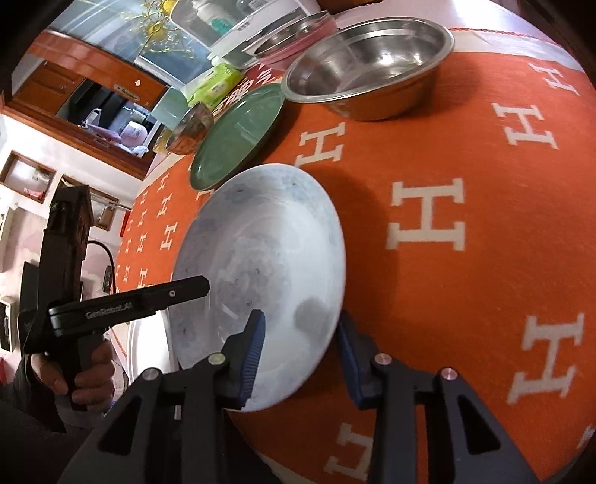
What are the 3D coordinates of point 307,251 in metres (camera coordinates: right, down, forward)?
(0.005, -0.003, 0.145)

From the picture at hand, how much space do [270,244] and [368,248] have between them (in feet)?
0.24

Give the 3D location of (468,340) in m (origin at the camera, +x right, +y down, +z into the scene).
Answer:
(0.083, 0.041, 0.083)

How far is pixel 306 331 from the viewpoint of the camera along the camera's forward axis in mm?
128

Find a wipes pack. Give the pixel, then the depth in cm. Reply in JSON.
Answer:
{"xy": [219, 82], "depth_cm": 37.0}

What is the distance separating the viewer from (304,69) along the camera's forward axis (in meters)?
0.17

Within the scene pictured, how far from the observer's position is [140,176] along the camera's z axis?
1.20 m

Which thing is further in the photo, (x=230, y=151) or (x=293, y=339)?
(x=230, y=151)

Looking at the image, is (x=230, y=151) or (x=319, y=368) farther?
(x=230, y=151)

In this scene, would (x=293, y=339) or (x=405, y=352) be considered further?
(x=293, y=339)

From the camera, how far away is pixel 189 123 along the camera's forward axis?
28.9cm

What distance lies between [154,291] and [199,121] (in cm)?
30.4

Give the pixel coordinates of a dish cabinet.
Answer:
[238, 22]

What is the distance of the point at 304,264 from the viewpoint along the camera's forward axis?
14.3cm

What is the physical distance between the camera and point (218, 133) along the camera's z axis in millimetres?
301

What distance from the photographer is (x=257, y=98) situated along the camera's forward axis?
25.9 centimetres

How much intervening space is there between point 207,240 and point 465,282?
0.21 metres

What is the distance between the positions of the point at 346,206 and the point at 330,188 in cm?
2.2

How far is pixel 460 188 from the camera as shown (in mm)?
103
